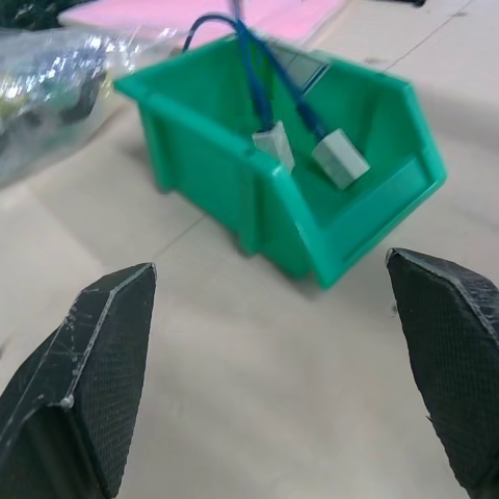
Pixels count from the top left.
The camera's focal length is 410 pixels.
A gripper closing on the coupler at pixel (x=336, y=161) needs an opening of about 2.3 cm.
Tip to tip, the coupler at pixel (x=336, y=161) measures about 3.3 cm.
